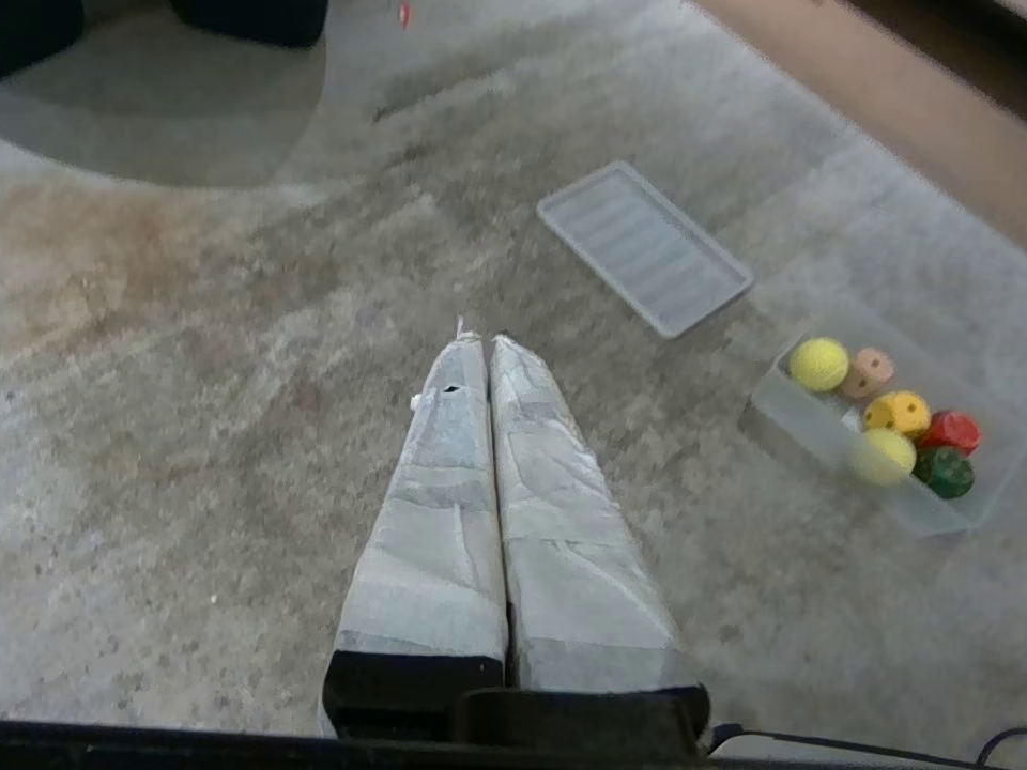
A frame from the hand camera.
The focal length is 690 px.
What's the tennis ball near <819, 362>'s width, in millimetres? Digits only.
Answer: 65
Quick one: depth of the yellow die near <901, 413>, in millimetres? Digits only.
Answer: 799
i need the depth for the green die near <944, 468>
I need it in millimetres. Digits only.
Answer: 768
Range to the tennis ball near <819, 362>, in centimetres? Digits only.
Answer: 82.0
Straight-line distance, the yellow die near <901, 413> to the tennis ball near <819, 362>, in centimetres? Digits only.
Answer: 10.6
